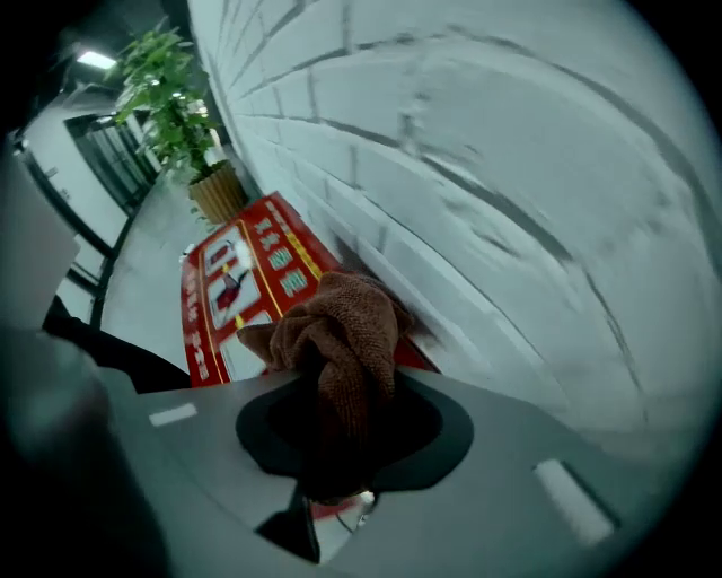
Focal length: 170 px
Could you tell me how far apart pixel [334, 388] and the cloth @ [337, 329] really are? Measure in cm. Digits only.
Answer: 3.2
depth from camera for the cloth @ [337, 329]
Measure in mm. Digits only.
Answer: 94
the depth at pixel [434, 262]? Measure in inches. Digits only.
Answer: 5.0
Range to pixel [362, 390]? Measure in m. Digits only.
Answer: 0.081
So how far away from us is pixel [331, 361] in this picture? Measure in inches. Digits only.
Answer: 3.3
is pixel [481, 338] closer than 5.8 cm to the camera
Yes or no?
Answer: no
